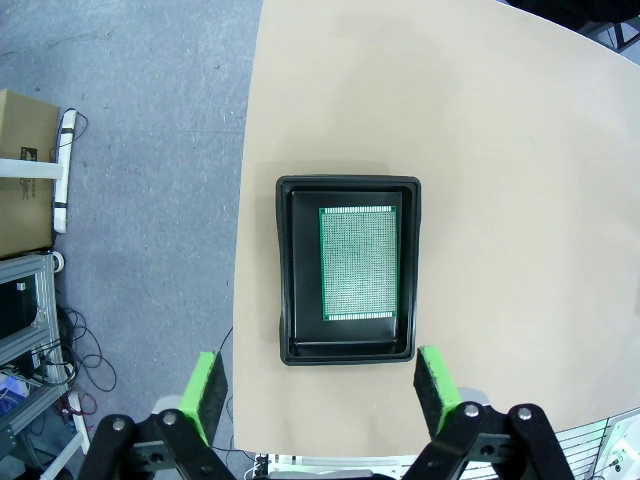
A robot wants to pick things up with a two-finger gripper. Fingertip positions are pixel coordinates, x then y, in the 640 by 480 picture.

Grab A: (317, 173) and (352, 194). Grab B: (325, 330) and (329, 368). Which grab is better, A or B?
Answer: B

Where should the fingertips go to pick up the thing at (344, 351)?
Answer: [[351, 270], [421, 269]]

